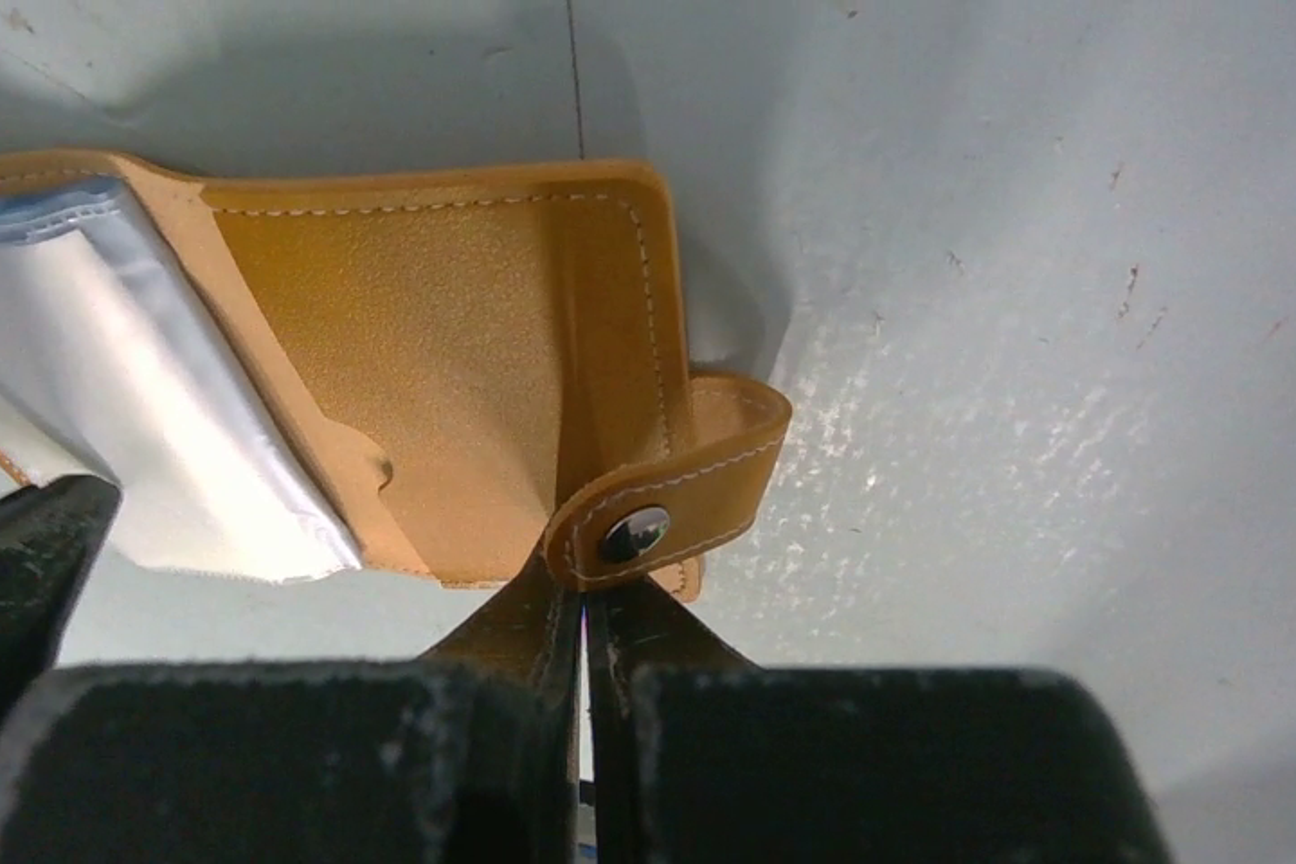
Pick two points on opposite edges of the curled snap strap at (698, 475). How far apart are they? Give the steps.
Real span ≈ 4.1 cm
Edge pixels: (581, 590), (782, 394)
Span in pixels = √((782 − 581)² + (590 − 394)²) = 281 px
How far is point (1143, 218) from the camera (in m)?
0.086
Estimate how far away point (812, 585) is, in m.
0.155
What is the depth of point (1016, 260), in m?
0.093
